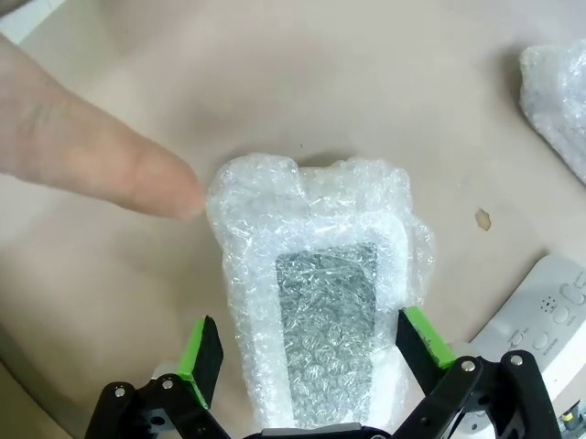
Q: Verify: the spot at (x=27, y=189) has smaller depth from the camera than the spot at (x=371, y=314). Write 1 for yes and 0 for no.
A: 0
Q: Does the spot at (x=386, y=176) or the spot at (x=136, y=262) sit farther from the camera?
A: The spot at (x=136, y=262).
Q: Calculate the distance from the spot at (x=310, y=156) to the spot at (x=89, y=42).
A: 14.0 centimetres.
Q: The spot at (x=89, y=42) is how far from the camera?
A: 13.8 centimetres.
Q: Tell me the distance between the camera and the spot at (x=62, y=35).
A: 13.4 centimetres.
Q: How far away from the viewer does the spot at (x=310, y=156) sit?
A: 16.5 centimetres.
